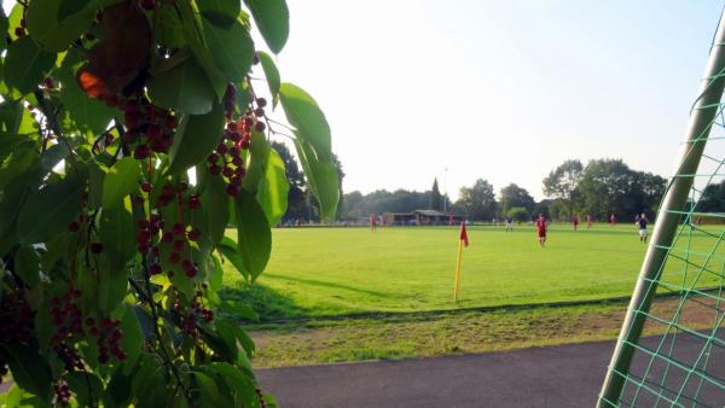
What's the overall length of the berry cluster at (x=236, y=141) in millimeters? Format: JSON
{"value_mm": 88}
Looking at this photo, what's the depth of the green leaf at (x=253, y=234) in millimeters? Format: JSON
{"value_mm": 656}
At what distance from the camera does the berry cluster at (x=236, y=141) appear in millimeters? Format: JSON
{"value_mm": 655}
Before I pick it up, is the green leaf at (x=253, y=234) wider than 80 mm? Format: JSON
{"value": false}
